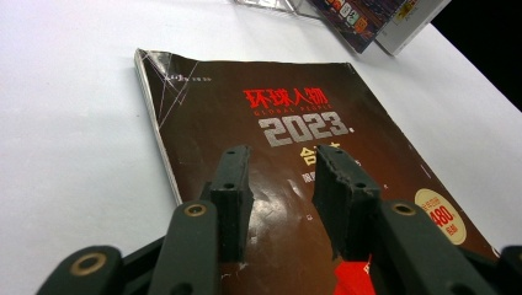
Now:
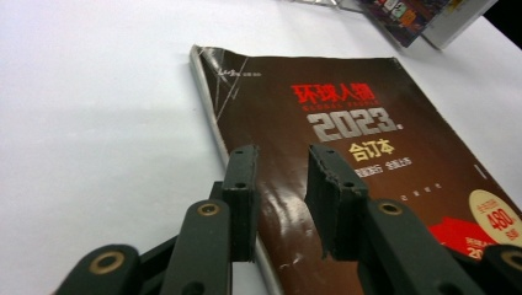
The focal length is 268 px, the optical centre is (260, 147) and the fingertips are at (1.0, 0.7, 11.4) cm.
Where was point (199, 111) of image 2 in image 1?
[143, 118]
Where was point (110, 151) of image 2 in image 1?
[36, 162]
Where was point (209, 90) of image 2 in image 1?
[152, 95]
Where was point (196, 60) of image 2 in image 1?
[140, 65]
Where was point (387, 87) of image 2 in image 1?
[340, 92]
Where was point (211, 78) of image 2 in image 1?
[156, 82]
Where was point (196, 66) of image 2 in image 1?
[139, 71]
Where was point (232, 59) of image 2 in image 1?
[180, 63]
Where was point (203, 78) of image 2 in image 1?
[146, 82]
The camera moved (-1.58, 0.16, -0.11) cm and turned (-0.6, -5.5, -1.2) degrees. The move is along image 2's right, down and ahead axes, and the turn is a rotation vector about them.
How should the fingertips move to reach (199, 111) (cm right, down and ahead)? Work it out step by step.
Match in image 1: (143, 118)
Lens distortion: small
With the camera's turn undone = (143, 118) rotated by (0.6, 5.5, 1.2) degrees = (173, 114)
Shift in x = 173 - 199 = -26 px
Pixels from centre = 173 - 260 = -87 px
Depth = (focal length * move right - pixels from centre * move ahead) / shift = (268 * (-1.58) - (-87) * (-0.11)) / (-26) = (-423.44 - 9.57) / (-26) = -433.01 / (-26) = 16.7 cm
Right of the camera = (x - centre x) * depth / focal length = (199 - 260) * 16.7 / 268 = -3.8 cm
Down from the camera = (y - centre y) * depth / focal length = (111 - 147) * 16.7 / 268 = -2.2 cm
Offset = (right, down, depth) - fingertips = (-3.8, -2.2, 16.7) - (1.0, 0.7, 11.4) = (-4.8, -2.9, 5.3) cm
Between the fingers? no
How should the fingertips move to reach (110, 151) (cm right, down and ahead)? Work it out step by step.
Match in image 1: (36, 162)
Lens distortion: small
With the camera's turn undone = (36, 162) rotated by (0.6, 5.5, 1.2) degrees = (76, 154)
Shift in x = 76 - 110 = -34 px
Pixels from centre = 76 - 260 = -184 px
Depth = (focal length * move right - pixels from centre * move ahead) / shift = (268 * (-1.58) - (-184) * (-0.11)) / (-34) = (-423.44 - 20.24) / (-34) = -443.68 / (-34) = 13.0 cm
Right of the camera = (x - centre x) * depth / focal length = (110 - 260) * 13.0 / 268 = -7.3 cm
Down from the camera = (y - centre y) * depth / focal length = (151 - 147) * 13.0 / 268 = 0.2 cm
Offset = (right, down, depth) - fingertips = (-7.3, 0.2, 13.0) - (1.0, 0.7, 11.4) = (-8.3, -0.5, 1.6) cm
Between the fingers? no
